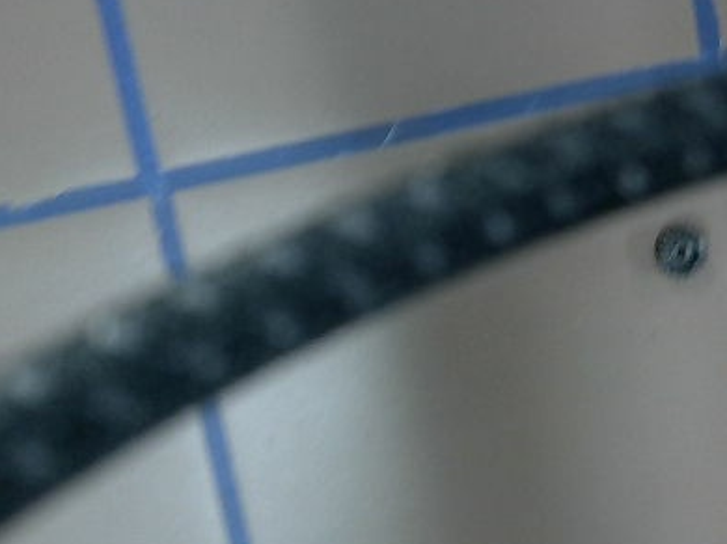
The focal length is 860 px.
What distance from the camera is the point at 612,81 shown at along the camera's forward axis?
35.6 cm

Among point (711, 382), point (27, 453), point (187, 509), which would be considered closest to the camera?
point (27, 453)

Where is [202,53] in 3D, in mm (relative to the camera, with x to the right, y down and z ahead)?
(-67, -92, 371)

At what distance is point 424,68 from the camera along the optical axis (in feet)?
1.191

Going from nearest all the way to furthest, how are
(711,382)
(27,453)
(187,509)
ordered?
(27,453)
(711,382)
(187,509)

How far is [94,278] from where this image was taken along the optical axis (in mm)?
389

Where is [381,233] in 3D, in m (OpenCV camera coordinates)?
(0.002, -0.004, 0.093)

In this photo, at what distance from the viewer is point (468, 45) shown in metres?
0.360

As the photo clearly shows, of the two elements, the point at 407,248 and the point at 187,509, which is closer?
the point at 407,248

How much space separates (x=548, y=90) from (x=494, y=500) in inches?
7.21

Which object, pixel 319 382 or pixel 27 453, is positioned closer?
pixel 27 453

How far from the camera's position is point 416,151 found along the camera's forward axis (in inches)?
14.49

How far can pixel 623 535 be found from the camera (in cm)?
38.4

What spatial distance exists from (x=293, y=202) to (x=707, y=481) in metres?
0.222

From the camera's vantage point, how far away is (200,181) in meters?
0.378

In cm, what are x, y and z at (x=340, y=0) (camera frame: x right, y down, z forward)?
(-0.9, -11.3, 36.3)

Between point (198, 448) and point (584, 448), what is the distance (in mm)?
173

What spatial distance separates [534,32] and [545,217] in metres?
0.283

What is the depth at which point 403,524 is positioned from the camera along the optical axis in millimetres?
392

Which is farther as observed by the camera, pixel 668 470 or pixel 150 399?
pixel 668 470

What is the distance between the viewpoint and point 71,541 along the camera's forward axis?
40.8cm

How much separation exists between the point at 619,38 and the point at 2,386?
316 millimetres

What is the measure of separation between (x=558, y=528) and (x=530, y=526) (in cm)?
1.3
